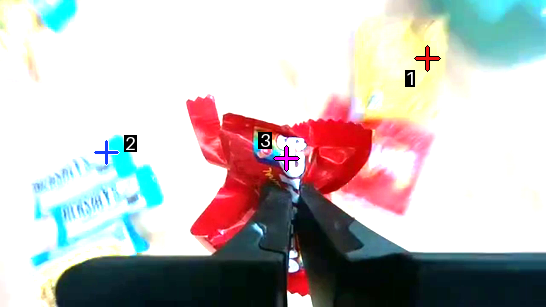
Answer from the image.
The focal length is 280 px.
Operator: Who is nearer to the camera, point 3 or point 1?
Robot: Point 3
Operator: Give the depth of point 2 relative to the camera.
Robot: 22.6 centimetres
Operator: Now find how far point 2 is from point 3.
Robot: 18.8 centimetres
